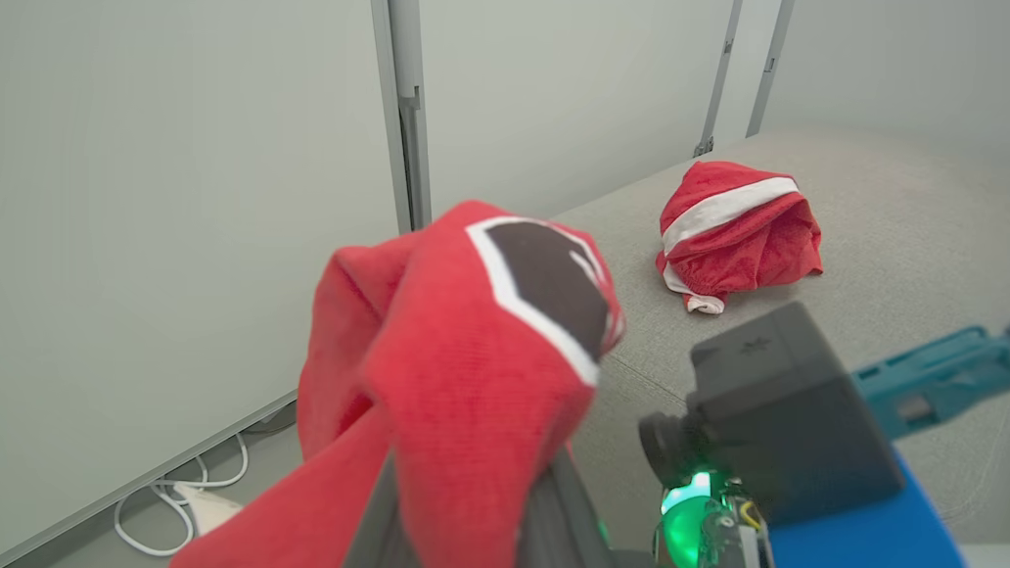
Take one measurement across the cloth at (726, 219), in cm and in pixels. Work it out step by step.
Physical size ≈ 13.5 cm
Opposite edges: (703, 162), (755, 288)
Size in pixels = sqrt((755 - 703)^2 + (288 - 162)^2) = 136 px
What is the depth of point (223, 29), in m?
0.521
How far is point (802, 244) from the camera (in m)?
0.434
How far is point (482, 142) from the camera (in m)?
0.865
